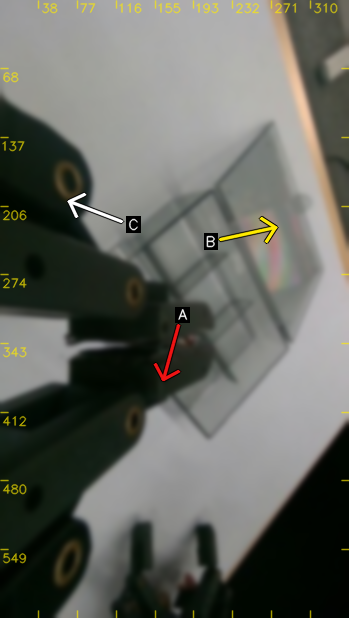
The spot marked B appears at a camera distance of 336 mm.
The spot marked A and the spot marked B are 288 mm apart.
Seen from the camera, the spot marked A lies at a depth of 86 mm.
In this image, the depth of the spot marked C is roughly 61 mm.
